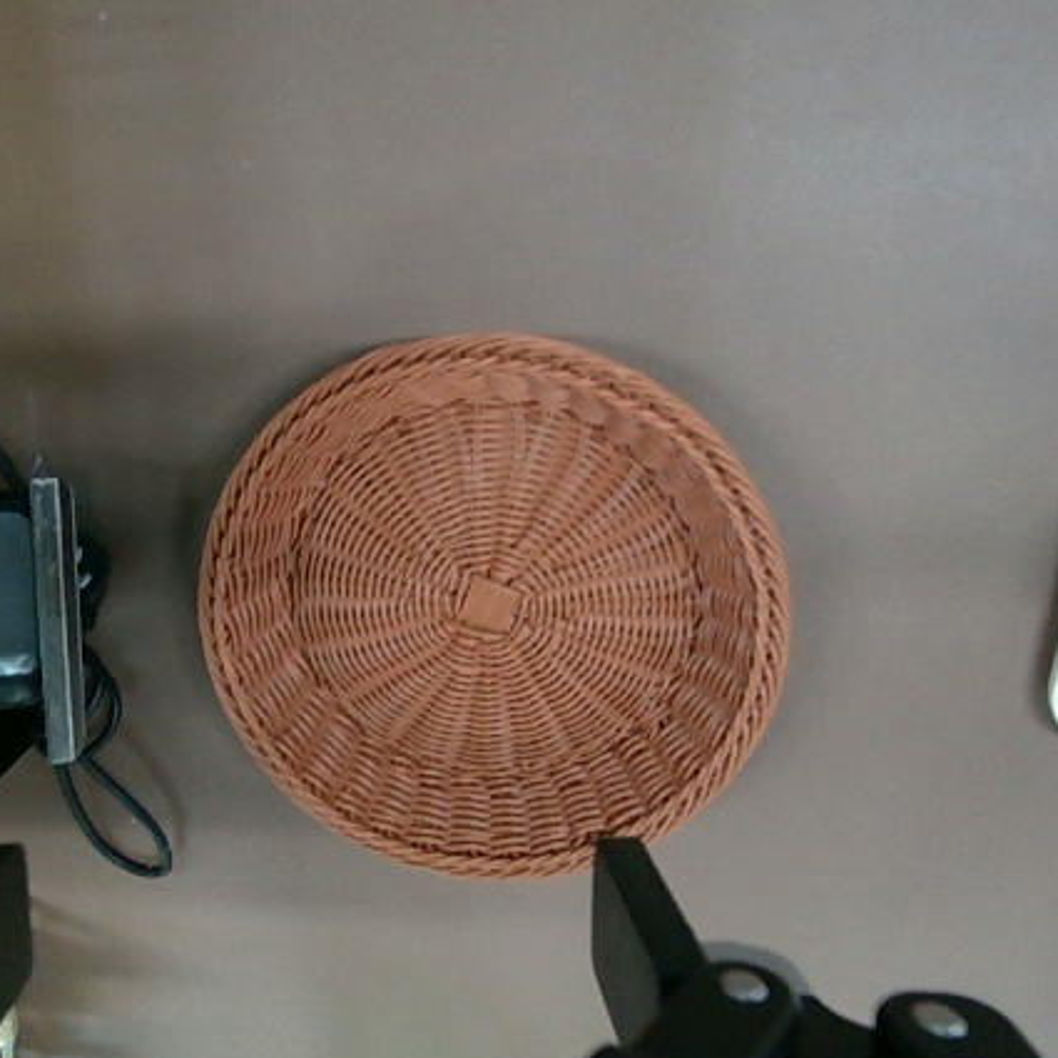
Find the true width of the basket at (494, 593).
28.9 centimeters
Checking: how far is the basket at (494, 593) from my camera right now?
51.4 centimeters
